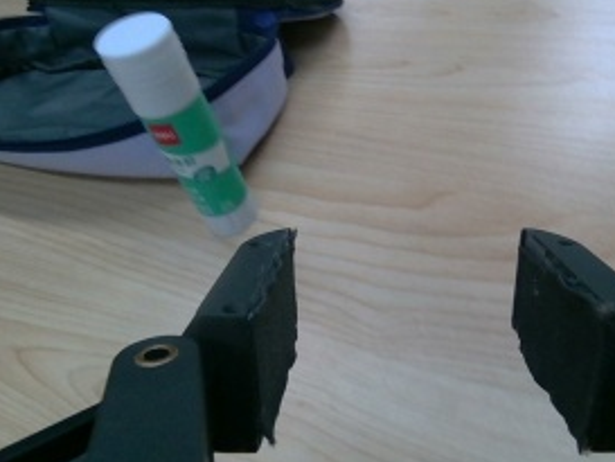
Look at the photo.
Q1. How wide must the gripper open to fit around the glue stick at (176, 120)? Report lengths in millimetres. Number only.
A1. 24

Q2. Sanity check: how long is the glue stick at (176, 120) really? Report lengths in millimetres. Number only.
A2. 95

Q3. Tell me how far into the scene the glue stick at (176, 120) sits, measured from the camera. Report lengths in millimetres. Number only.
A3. 175

